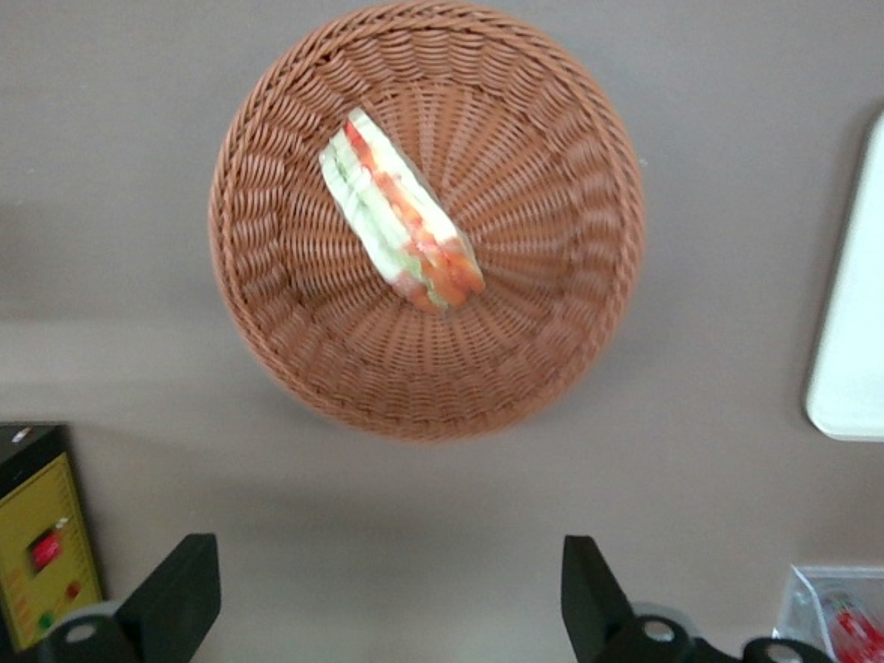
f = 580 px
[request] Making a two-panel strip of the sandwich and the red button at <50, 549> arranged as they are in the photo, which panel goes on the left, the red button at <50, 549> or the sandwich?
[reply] The red button.
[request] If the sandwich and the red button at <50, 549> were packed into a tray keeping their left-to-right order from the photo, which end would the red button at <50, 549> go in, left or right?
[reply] Left.
